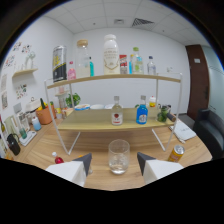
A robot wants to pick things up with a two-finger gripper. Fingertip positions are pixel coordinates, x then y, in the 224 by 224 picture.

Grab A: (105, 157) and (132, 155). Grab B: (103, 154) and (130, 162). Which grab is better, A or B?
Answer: A

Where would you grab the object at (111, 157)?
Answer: [[105, 152], [132, 152]]

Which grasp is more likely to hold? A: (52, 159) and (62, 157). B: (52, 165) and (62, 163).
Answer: A

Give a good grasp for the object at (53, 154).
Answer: [[53, 161], [61, 156]]

